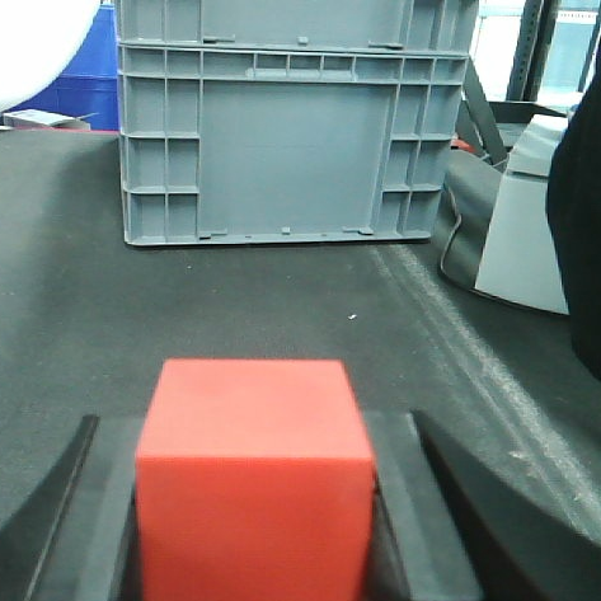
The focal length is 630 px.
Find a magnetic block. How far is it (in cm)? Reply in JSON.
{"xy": [254, 463], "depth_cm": 8.5}
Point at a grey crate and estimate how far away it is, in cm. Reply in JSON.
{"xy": [249, 146], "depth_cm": 74.8}
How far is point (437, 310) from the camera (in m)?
0.665
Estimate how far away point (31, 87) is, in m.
1.201
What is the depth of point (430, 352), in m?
0.591
